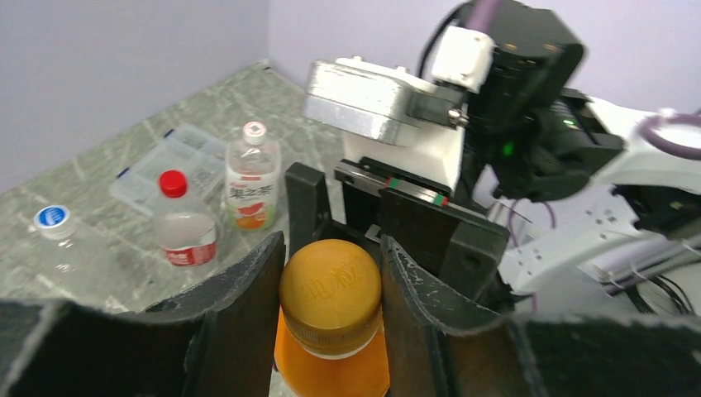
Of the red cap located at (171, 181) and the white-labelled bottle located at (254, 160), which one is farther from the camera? The white-labelled bottle
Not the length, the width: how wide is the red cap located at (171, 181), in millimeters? 31 mm
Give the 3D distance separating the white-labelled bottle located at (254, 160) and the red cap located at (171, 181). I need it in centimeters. 12.9 cm
